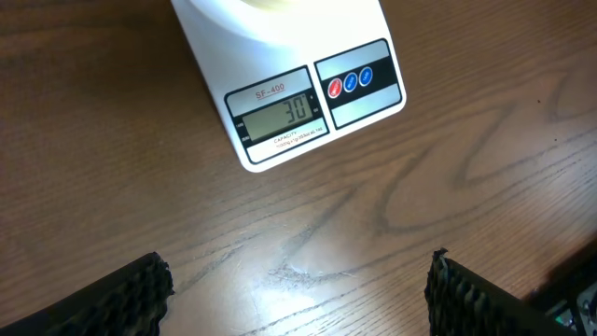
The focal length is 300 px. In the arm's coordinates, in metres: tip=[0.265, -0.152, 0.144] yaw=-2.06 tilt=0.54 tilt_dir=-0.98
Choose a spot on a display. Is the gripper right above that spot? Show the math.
Display: at (289, 112)
Spot straight below the gripper: (247, 212)
Error right in the picture ≈ 0.029 m
Error up in the picture ≈ 0.078 m
Picture right, in the arm's axes = (cos(yaw), sin(yaw)) = (cos(-2.06), sin(-2.06)) = (-0.470, -0.883)
Picture up, in the arm's axes = (-sin(yaw), cos(yaw)) = (0.883, -0.470)
Move = error right × picture right + error up × picture up = 0.029 × (-0.470, -0.883) + 0.078 × (0.883, -0.470) = (0.055, -0.062) m
New position = tip + move = (0.265, -0.152) + (0.055, -0.062) = (0.320, -0.214) m
Distance to move = √(0.055² + (-0.062)²) = 0.083 m
Lined up (within 0.02 m)? 0.083 ≥ 0.02, so no
